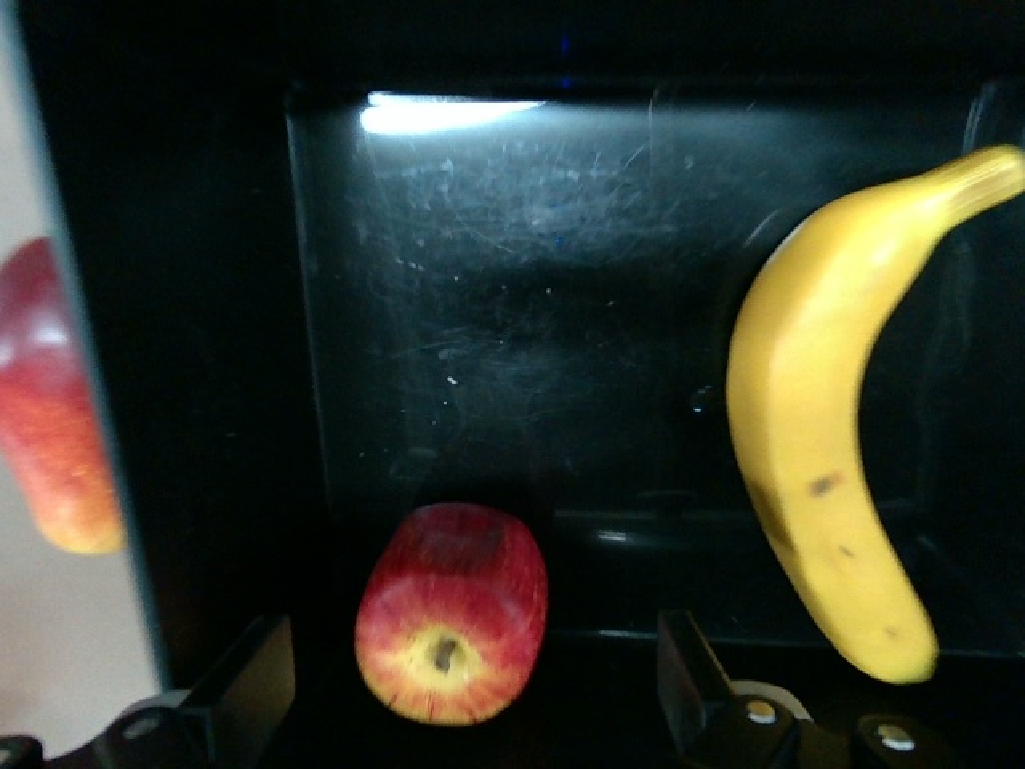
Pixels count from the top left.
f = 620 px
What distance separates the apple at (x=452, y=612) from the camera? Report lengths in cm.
19.5 centimetres.
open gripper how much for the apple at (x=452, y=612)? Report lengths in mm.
60 millimetres.
